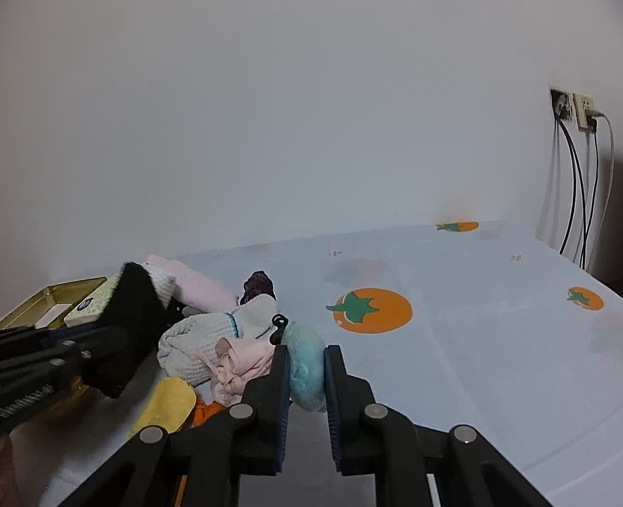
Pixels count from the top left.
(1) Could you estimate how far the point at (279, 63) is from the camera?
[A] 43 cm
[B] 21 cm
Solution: A
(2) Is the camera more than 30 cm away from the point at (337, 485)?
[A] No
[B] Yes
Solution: A
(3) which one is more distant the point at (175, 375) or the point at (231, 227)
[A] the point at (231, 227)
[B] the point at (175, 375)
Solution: A
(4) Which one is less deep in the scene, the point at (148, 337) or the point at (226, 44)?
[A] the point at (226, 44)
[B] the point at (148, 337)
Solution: B
